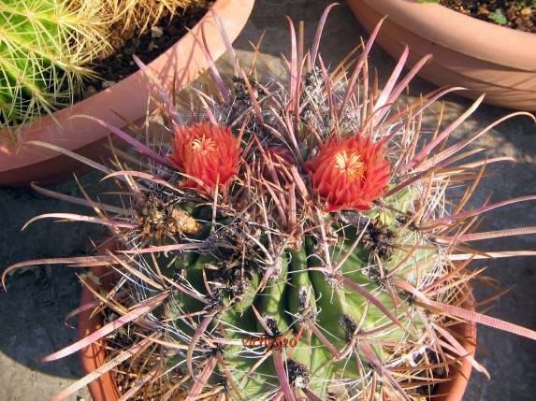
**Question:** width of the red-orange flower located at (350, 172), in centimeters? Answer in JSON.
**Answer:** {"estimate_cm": 4.5}

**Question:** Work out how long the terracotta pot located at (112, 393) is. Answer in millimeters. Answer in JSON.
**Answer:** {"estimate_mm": 288}

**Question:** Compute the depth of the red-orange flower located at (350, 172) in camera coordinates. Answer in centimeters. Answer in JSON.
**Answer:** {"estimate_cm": 41.6}

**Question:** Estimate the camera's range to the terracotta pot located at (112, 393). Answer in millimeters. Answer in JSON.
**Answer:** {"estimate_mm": 541}

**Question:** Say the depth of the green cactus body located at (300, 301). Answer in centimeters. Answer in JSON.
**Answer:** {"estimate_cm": 43.3}

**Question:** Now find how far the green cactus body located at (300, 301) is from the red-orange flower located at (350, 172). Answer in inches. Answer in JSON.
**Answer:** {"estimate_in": 3.2}

